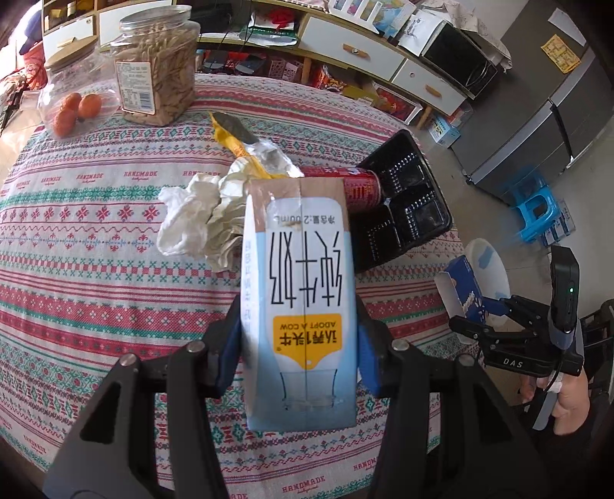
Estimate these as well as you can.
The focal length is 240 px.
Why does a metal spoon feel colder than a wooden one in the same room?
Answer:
Metal conducts heat away from your hand faster than wood does, so it feels colder even at the same temperature.
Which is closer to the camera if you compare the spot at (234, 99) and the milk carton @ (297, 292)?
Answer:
The milk carton @ (297, 292).
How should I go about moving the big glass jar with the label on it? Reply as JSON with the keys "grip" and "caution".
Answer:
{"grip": "hold it firmly around the body and keep it upright", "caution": "set it down gently, since glass can break"}
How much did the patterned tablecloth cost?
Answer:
I can't tell what the tablecloth cost from a photo.
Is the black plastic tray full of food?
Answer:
No, the compartments that can be seen in the black tray look empty.
